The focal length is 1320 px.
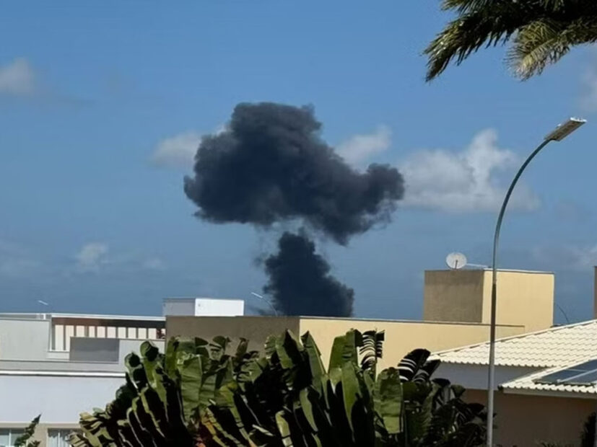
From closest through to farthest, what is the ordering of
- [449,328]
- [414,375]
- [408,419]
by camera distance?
1. [408,419]
2. [414,375]
3. [449,328]

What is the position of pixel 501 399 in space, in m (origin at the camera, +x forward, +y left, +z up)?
(35.15, -5.41, -4.69)

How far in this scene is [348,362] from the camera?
23.2m

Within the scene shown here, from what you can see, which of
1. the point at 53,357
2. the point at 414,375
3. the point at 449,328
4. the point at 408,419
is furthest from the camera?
the point at 53,357

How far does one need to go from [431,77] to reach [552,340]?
17.2m

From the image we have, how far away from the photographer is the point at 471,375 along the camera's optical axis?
37553 millimetres

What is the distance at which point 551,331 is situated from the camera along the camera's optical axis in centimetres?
4098

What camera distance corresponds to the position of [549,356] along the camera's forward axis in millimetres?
36737

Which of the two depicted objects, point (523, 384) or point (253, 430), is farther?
point (523, 384)

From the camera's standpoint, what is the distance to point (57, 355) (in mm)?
65648

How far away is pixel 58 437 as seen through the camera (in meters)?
49.5

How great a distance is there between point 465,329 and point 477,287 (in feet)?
6.27

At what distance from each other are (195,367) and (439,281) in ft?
77.2

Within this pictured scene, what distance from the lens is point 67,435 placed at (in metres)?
49.4

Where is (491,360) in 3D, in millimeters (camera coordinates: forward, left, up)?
(26086, -3818, -2724)

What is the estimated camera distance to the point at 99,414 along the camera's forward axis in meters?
34.3

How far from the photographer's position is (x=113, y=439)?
32915 mm

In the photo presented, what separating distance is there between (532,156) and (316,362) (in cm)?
595

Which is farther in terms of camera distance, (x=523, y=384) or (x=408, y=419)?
(x=523, y=384)

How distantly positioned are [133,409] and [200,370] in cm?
310

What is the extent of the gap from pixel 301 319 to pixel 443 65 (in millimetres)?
20025

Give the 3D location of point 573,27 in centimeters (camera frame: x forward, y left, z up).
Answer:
(2246, -469, 334)
